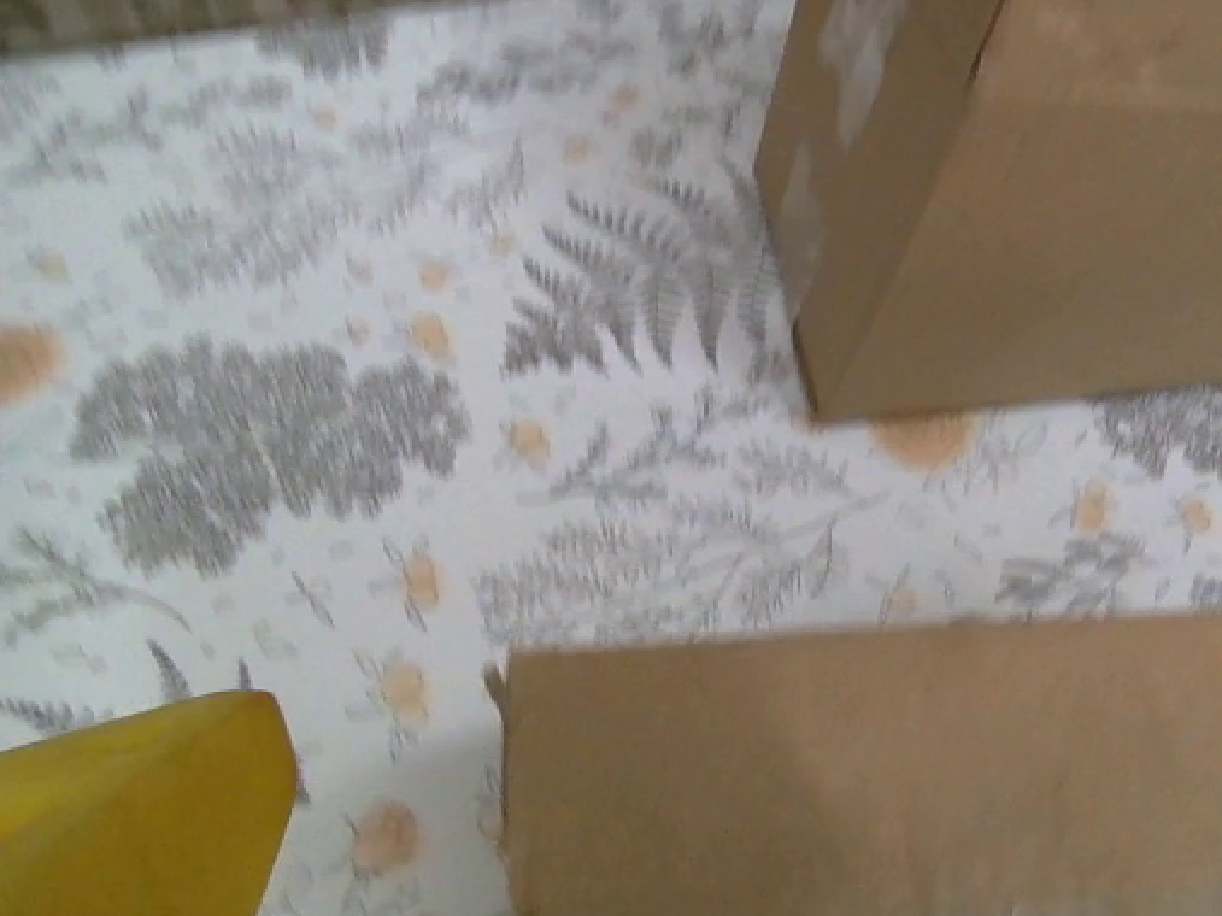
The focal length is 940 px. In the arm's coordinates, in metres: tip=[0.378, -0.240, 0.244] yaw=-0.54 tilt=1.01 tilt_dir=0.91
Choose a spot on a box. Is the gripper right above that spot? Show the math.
Box: pixel (1134, 107)
Going straight down, the gripper lands at: (683, 808)
Gap right in the image ≈ 0.110 m
Gap up in the image ≈ 0.164 m
Image right, in the arm's axes = (cos(yaw), sin(yaw)) = (cos(-0.54), sin(-0.54)) = (0.858, -0.514)
Image up, in the arm's axes = (-sin(yaw), cos(yaw)) = (0.514, 0.858)
Move = gap right × image right + gap up × image up = 0.110 × (0.858, -0.514) + 0.164 × (0.514, 0.858) = (0.179, 0.084) m
New position = tip + move = (0.378, -0.240) + (0.179, 0.084) = (0.557, -0.156) m
Length of the move = √(0.179² + 0.084²) = 0.198 m
Lined up (within 0.02 m)? 0.198 ≥ 0.02, so no
